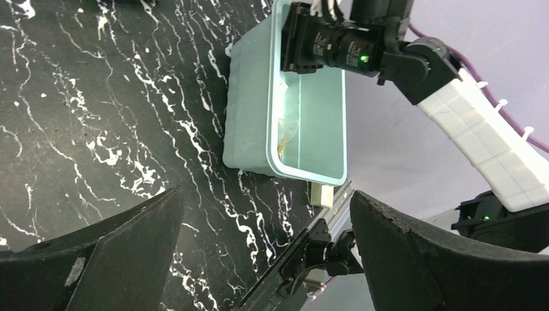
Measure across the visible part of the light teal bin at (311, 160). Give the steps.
Real span ≈ 23.2 cm
Edges: (228, 86), (344, 95)
Apparent span = √((344 - 228)² + (95 - 86)²) = 116 px
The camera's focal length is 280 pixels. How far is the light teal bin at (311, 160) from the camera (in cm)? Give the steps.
Depth = focal length · real span / apparent span = 280 · 23.2 / 116 = 56.0 cm
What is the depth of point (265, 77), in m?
0.431
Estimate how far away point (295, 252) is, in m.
0.607
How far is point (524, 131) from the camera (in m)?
0.346
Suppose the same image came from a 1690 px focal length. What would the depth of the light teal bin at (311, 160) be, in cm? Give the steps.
Depth = focal length · real span / apparent span = 1690 · 23.2 / 116 = 338.0 cm
